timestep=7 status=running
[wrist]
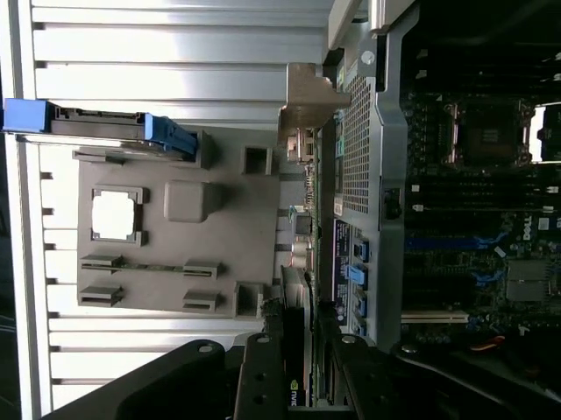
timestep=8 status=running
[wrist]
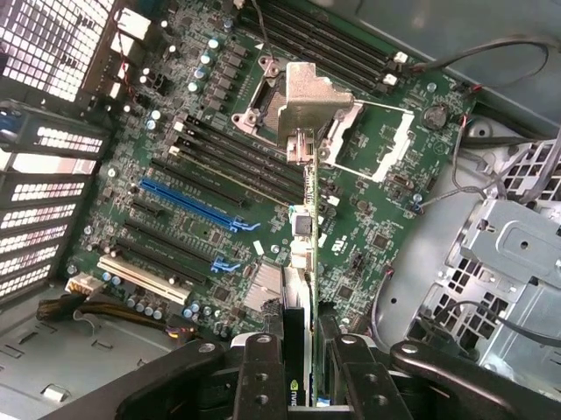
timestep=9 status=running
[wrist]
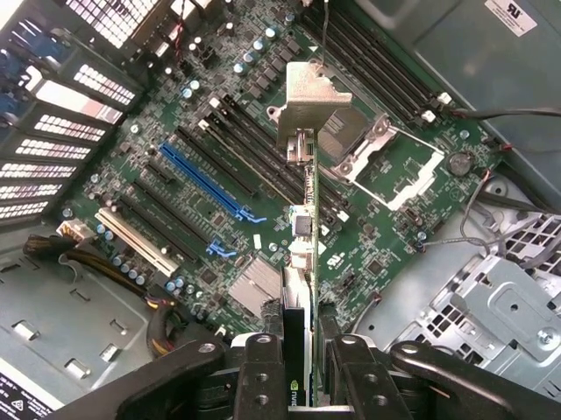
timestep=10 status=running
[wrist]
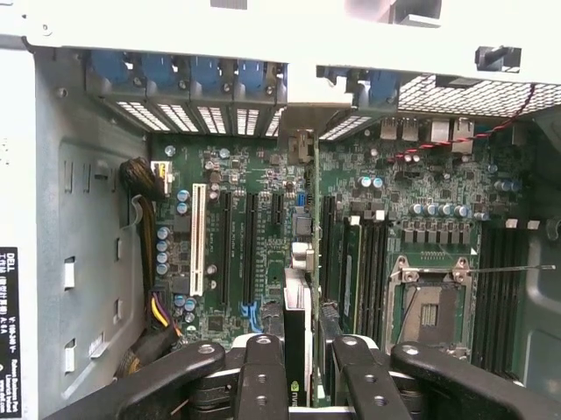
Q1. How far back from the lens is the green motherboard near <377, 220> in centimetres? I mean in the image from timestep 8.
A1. 32.5

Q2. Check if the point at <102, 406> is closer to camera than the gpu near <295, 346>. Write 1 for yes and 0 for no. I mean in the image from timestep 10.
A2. 1

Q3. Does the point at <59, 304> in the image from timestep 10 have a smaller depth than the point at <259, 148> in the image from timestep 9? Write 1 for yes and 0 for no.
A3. 1

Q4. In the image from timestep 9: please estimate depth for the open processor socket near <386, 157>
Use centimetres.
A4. 31.9

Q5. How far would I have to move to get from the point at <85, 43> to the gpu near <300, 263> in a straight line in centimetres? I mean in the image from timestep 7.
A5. 37.0

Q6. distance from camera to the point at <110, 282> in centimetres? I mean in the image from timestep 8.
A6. 32.4

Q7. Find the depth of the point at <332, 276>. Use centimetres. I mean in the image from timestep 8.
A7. 32.9

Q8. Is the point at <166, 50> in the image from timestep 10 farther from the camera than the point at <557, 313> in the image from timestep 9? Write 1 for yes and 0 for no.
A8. 0

